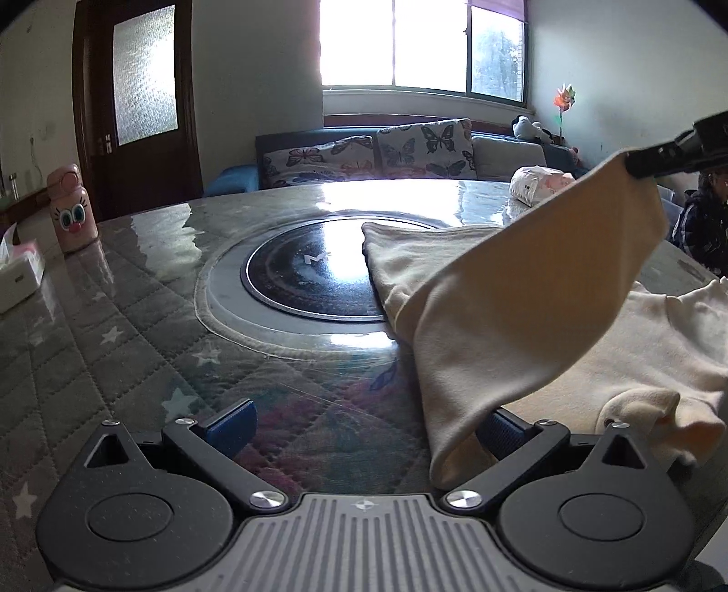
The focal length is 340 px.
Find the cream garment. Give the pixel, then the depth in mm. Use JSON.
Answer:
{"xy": [523, 291], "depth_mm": 142}

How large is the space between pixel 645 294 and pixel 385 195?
41.4cm

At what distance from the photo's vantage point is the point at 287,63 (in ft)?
4.982

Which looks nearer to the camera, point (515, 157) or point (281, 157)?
point (281, 157)

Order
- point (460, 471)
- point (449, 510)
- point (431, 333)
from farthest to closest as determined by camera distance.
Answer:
point (431, 333) > point (460, 471) > point (449, 510)

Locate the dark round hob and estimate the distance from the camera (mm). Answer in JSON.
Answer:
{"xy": [309, 278], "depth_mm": 300}

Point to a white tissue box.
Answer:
(17, 278)

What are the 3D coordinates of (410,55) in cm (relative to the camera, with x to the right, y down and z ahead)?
(37.3, -224.2, 220.1)

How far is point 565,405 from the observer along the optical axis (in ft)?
0.511

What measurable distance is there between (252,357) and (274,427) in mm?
59

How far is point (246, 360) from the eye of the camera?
0.665 feet

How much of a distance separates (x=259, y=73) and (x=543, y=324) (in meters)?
2.105

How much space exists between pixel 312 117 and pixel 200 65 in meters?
0.786

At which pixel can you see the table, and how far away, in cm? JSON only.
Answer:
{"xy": [113, 318], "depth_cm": 24.1}

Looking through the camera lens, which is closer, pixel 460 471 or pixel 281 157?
pixel 460 471

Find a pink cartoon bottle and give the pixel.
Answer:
[73, 213]

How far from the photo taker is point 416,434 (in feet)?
0.517

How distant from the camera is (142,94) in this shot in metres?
1.544

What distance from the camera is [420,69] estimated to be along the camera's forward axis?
2.288m

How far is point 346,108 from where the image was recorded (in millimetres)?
2223

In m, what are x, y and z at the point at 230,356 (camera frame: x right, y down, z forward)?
(-0.087, 0.023, 0.205)

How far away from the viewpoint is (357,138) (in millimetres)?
1695
